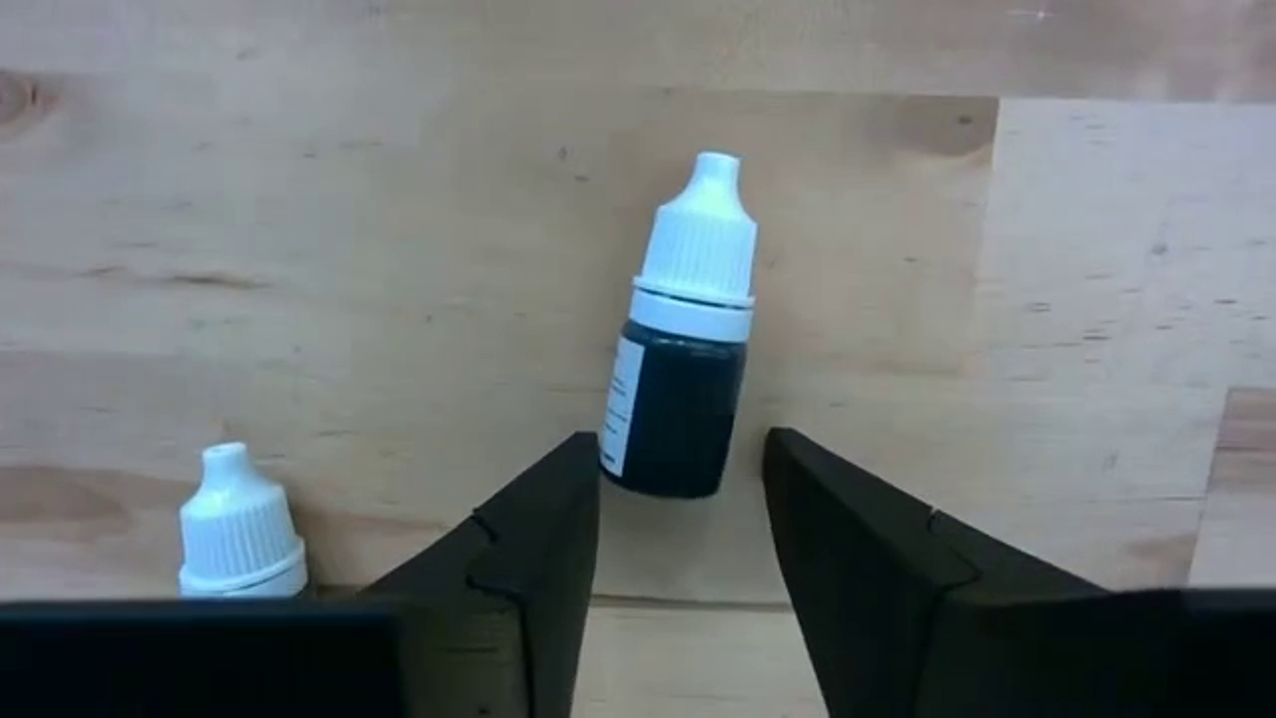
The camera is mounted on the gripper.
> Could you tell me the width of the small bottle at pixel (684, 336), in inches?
Approximately 0.6 in.
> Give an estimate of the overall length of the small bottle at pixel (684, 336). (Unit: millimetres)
around 48 mm
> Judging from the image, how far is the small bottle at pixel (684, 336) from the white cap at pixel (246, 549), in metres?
The distance is about 0.071 m.
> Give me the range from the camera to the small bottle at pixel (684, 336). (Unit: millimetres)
The depth is 85 mm.
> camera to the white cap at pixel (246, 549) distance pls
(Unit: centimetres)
About 9.4 cm.
